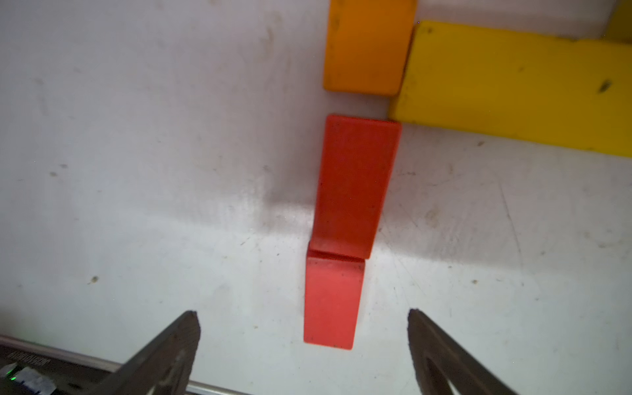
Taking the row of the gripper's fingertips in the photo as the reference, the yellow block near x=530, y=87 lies above it.
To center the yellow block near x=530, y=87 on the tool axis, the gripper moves 2.9 inches to the right and 3.4 inches up.
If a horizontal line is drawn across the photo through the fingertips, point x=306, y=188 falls above it.
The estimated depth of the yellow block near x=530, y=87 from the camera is 2.9 inches.
